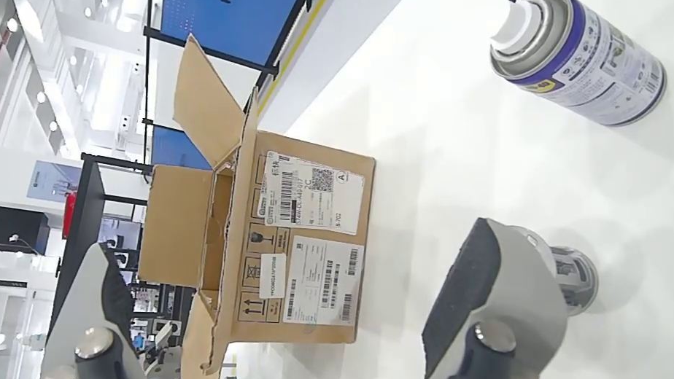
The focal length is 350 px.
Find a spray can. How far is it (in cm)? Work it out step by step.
Position in the image: (553, 47)
Endpoints: (558, 104), (600, 17)
Apparent size = sqrt((600 - 558)^2 + (104 - 17)^2) = 97 px
Actual size ≈ 4.6 cm
Distance = focal length * actual size / apparent size = 350 * 4.6 / 97 = 16.6 cm
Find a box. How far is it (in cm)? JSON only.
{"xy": [268, 232], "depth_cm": 39.5}
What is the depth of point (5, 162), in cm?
360.8
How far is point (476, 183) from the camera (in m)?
0.302
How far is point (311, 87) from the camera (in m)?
2.300
